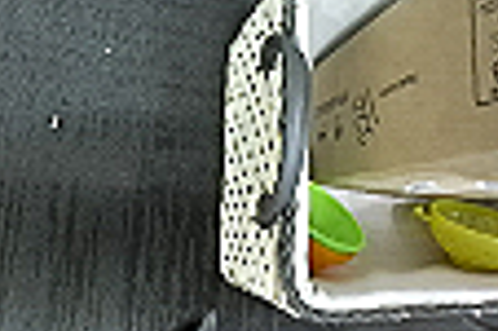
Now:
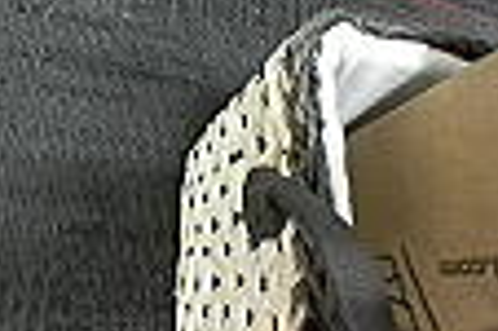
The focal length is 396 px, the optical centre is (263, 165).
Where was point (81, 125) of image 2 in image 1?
[166, 23]
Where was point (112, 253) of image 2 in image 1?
[187, 101]
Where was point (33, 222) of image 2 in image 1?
[144, 79]
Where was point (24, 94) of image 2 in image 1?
[132, 3]
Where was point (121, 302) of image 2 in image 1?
[193, 128]
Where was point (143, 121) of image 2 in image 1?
[202, 22]
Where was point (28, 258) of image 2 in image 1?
[142, 99]
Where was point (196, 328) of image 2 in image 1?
[237, 139]
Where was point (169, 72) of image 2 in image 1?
out of view
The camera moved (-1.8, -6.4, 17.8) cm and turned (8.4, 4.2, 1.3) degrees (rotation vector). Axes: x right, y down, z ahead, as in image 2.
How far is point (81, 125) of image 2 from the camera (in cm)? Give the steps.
Same point in image 1: (166, 23)
Lens distortion: small
With the camera's turn undone = (166, 23) rotated by (-8.4, -4.2, -1.3) degrees = (137, 86)
Disparity in x = 137 − 81 = 56 px
Pixels from centre = 137 − 263 = -126 px
Depth = (focal length × move right − pixels from centre × move ahead) ÷ disparity = (396 × (-1.8) − (-126) × 17.8) ÷ 56 = (-712.8 − (-2242.8)) ÷ 56 = 1530 ÷ 56 = 27.3 cm
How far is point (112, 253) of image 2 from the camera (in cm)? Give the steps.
Same point in image 1: (187, 101)
Lens distortion: small
With the camera's turn undone = (187, 101) rotated by (-8.4, -4.2, -1.3) degrees = (157, 161)
Disparity in y = 161 − 253 = -92 px
Pixels from centre = 161 − 165 = -4 px
Depth = (focal length × move down − pixels from centre × move ahead) ÷ disparity = (396 × (-6.4) − (-4) × 17.8) ÷ (-92) = (-2534.4 − (-71.2)) ÷ (-92) = -2463.2 ÷ (-92) = 26.8 cm
